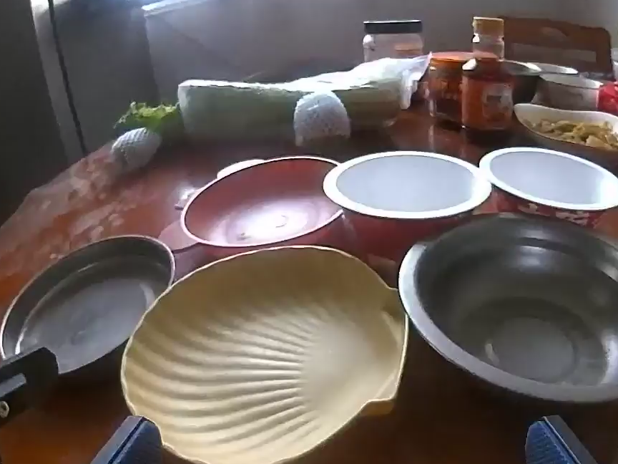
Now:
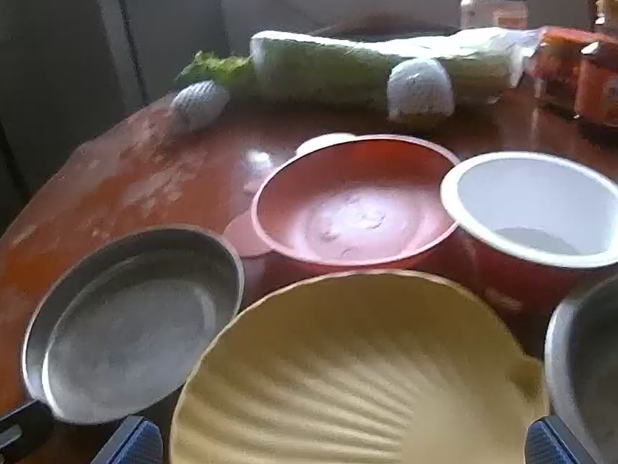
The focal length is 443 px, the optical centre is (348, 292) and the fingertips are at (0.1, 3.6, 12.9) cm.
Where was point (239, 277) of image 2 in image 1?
[172, 265]
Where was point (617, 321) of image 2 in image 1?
[476, 262]
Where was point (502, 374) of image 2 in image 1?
[377, 308]
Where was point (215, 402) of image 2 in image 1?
[154, 348]
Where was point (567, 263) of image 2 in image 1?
[418, 216]
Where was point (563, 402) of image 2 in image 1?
[418, 317]
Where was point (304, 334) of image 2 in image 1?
[221, 297]
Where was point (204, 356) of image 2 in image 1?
[145, 314]
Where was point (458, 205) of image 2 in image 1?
[335, 192]
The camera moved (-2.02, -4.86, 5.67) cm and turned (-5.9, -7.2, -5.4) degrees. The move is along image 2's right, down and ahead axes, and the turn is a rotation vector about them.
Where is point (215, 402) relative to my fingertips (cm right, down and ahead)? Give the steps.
Same point in image 1: (154, 348)
Lens distortion: large, but it has little effect on this depth
Corrected for the turn = (154, 348) rotated by (5.9, 7.2, 5.4) degrees = (216, 286)
Disparity in y = 286 - 402 = -116 px
Pixels from centre = 286 - 292 = -6 px
Depth = (focal length × move down - pixels from centre × move ahead) / disparity = (443 × (-4.86) - (-6) × 5.67) / (-116) = (-2152.98 - (-34.02)) / (-116) = -2118.96 / (-116) = 18.3 cm
Right of the camera ≈ -5.8 cm
Down from the camera ≈ 4.8 cm
Offset = (right, down, depth) - fingertips = (-5.8, 4.8, 18.3) - (0.1, 3.6, 12.9) = (-5.9, 1.2, 5.4) cm
Between the fingers? no
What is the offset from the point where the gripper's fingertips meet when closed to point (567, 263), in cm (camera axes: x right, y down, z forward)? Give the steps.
Same point in image 1: (418, 216)
Lens distortion: large, but it has little effect on this depth
Corrected for the turn = (418, 216) rotated by (5.9, 7.2, 5.4) degrees = (488, 175)
Disparity in y = 175 - 263 = -88 px
Pixels from centre = 175 - 292 = -117 px
Depth = (focal length × move down - pixels from centre × move ahead) / disparity = (443 × (-4.86) - (-117) × 5.67) / (-88) = (-2152.98 - (-663.39)) / (-88) = -1489.59 / (-88) = 16.9 cm
Right of the camera ≈ 9.2 cm
Down from the camera ≈ -1.2 cm
Offset = (right, down, depth) - fingertips = (9.2, -1.2, 16.9) - (0.1, 3.6, 12.9) = (9.1, -4.8, 4.0) cm
Between the fingers? no
